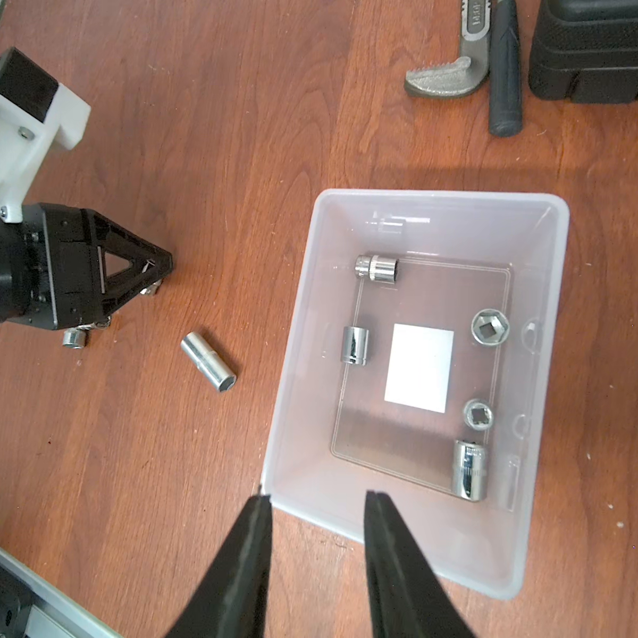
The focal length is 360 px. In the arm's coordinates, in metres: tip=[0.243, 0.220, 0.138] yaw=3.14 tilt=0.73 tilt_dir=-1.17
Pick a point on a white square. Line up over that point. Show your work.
White square: at (420, 346)
Where the gripper would land: (395, 448)
Gap right in the picture ~ 0.017 m
Gap up in the picture ~ 0.057 m
Picture right, in the arm's axes = (cos(yaw), sin(yaw)) = (cos(3.14), sin(3.14)) = (-1.000, 0.002)
Picture up, in the arm's axes = (-sin(yaw), cos(yaw)) = (-0.002, -1.000)
Move = gap right * picture right + gap up * picture up = 0.017 * (-1.000, 0.002) + 0.057 * (-0.002, -1.000) = (-0.017, -0.057) m
Goal = tip + move = (0.243, 0.220) + (-0.017, -0.057) = (0.226, 0.163) m
Length of the move = sqrt((-0.017)**2 + (-0.057)**2) = 0.059 m
Lined up already (within 0.02 m)? 0.059 >= 0.02, so no
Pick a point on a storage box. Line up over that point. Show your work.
Storage box: at (477, 246)
Where the gripper would land: (395, 448)
Gap right in the picture ~ 0.051 m
Gap up in the picture ~ 0.104 m
Picture right, in the arm's axes = (cos(yaw), sin(yaw)) = (cos(3.14), sin(3.14)) = (-1.000, 0.002)
Picture up, in the arm's axes = (-sin(yaw), cos(yaw)) = (-0.002, -1.000)
Move = gap right * picture right + gap up * picture up = 0.051 * (-1.000, 0.002) + 0.104 * (-0.002, -1.000) = (-0.051, -0.104) m
Goal = tip + move = (0.243, 0.220) + (-0.051, -0.104) = (0.192, 0.116) m
Length of the move = sqrt((-0.051)**2 + (-0.104)**2) = 0.116 m
Lined up already (within 0.02 m)? 0.116 >= 0.02, so no
